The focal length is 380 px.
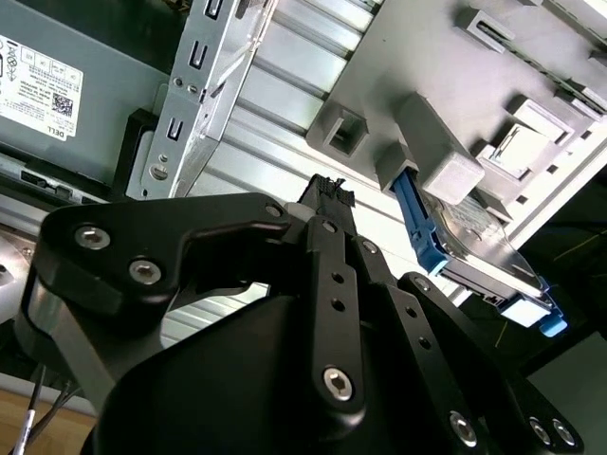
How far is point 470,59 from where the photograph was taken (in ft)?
1.011

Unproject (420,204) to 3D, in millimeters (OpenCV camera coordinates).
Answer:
(91, -16, 287)

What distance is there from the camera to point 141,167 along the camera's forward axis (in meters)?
0.196

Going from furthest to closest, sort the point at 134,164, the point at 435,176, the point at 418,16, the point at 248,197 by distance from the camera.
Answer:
the point at 418,16, the point at 435,176, the point at 134,164, the point at 248,197

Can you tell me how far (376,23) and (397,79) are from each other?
48 mm

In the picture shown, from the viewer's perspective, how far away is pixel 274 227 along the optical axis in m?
0.108

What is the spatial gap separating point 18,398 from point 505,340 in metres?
1.701

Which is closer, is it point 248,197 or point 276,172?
point 248,197

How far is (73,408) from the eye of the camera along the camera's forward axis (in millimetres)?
969

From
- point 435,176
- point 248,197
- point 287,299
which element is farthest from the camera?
point 435,176

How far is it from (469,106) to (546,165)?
0.332 feet

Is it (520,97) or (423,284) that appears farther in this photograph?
(520,97)

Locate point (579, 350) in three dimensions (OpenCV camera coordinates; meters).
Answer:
(1.137, 0.512, 1.523)

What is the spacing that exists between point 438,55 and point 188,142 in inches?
9.07

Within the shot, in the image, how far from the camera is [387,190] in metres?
0.336

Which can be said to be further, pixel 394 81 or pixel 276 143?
pixel 276 143

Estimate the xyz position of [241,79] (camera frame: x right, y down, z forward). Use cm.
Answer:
(-5.2, -12.7, 32.3)

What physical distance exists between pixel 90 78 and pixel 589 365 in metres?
1.895

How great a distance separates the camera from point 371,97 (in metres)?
0.329

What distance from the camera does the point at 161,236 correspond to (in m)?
0.082

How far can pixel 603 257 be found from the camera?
1362 millimetres

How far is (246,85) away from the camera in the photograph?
1.095 feet

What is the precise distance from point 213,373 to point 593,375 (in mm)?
1886
